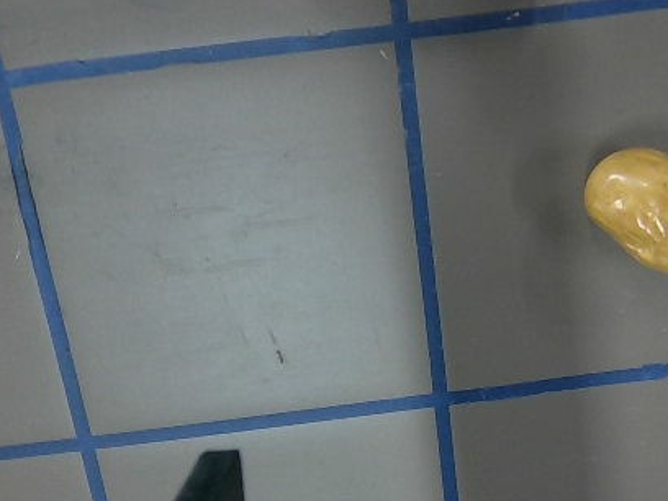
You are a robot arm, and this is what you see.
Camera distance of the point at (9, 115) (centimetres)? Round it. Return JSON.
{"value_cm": 48}

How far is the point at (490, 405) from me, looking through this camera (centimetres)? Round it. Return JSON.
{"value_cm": 51}

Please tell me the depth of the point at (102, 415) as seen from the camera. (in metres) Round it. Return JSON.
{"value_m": 0.52}

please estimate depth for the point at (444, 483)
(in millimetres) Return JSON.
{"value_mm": 523}

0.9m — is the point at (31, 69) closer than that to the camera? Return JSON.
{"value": true}

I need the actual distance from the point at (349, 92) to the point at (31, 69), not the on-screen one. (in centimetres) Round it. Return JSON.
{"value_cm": 19}

